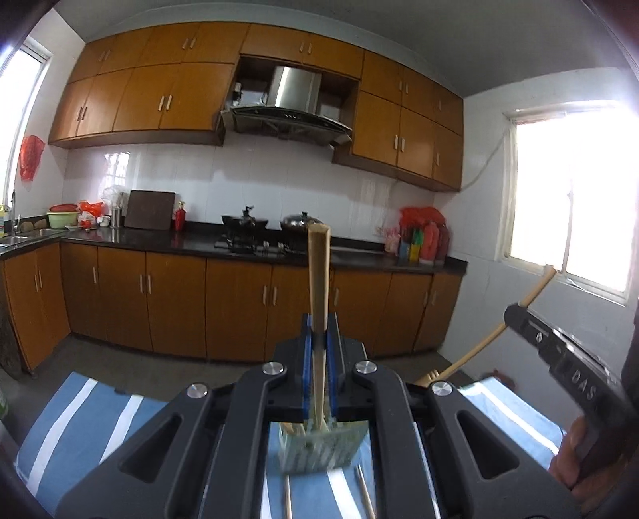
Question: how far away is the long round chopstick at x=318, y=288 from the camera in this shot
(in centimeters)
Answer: Looks like 9.7 cm.

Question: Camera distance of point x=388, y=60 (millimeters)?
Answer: I'd estimate 1454 mm.

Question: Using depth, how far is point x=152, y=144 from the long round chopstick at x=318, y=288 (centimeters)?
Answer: It comes to 213.4 cm.

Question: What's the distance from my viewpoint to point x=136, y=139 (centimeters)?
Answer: The camera is 129.8 cm from point x=136, y=139.

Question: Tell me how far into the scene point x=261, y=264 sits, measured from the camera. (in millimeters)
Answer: Point x=261, y=264 sits about 1353 mm away.

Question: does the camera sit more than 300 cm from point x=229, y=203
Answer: No.

